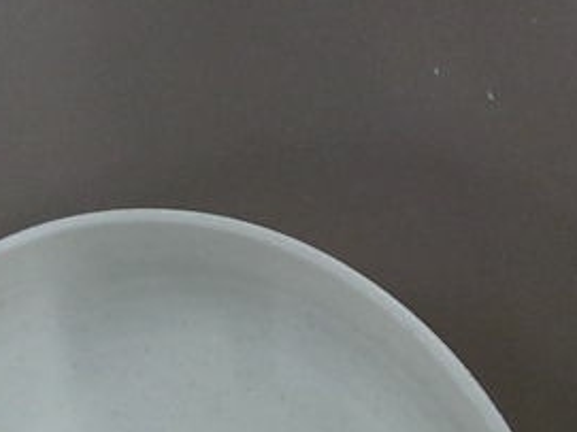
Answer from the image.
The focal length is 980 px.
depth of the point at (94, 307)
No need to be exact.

24cm

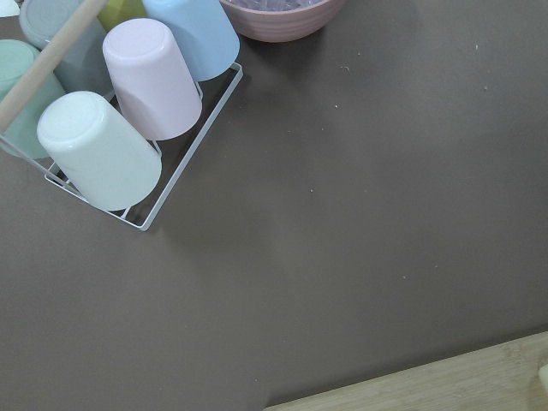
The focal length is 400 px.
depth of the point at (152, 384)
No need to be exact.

39cm

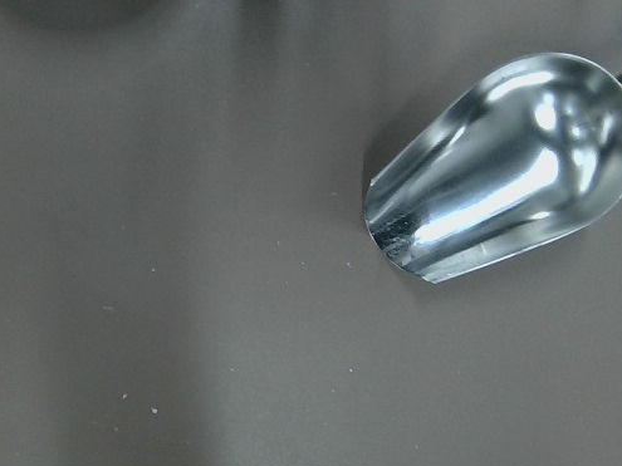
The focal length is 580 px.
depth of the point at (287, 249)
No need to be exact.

34cm

